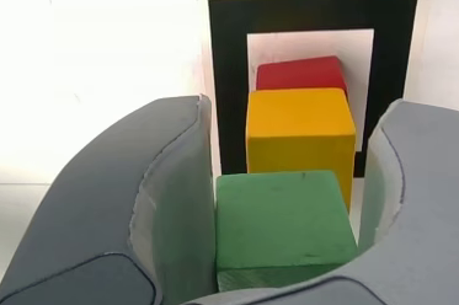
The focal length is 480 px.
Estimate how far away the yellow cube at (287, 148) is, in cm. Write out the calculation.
Real size: about 4.0 cm
Opposite edges: (246, 148), (355, 148)
Apparent size = 355 - 246 = 109 px
Depth = focal length * real size / apparent size = 480 * 4.0 / 109 = 17.6 cm
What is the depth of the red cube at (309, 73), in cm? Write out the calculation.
Real size: about 4.2 cm
Opposite edges: (256, 72), (343, 75)
Apparent size = sqrt((343 - 256)^2 + (75 - 72)^2) = 87 px
Depth = focal length * real size / apparent size = 480 * 4.2 / 87 = 23.2 cm
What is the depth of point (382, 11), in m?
0.226
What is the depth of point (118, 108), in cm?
26.9
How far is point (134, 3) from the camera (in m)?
0.236
